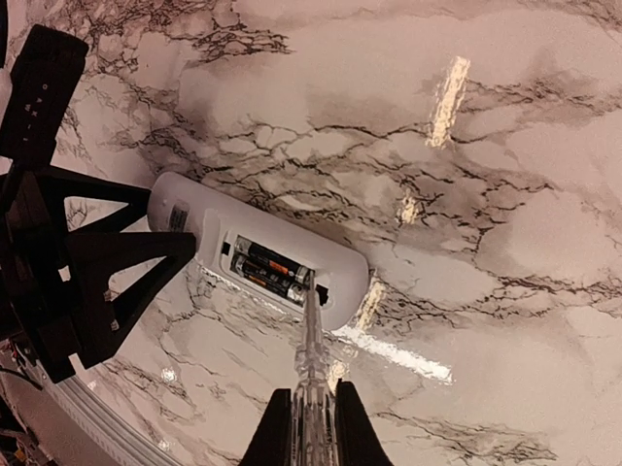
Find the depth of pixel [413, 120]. 14.9 centimeters
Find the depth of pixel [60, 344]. 10.9 centimeters
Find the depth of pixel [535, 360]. 14.4 centimeters
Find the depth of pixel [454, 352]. 16.1 centimeters
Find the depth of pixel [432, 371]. 16.7 centimeters
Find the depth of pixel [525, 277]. 14.1 centimeters
